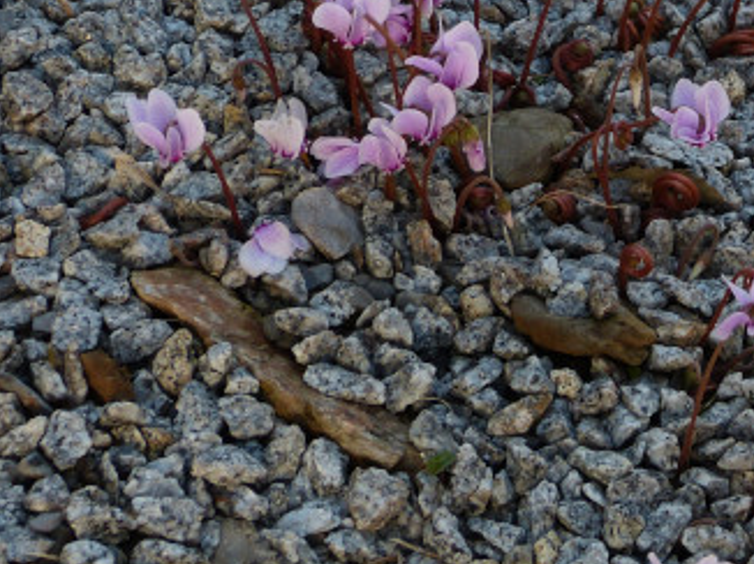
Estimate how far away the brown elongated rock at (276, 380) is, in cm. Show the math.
Opposite edges: (145, 270), (406, 469)
Actual size ≈ 9.9 cm
Apparent size = √((406 - 145)² + (469 - 270)²) = 328 px
Focal length ≈ 2990 px
Distance from the camera = focal length × actual size / apparent size = 2990 × 9.9 / 328 = 90.2 cm
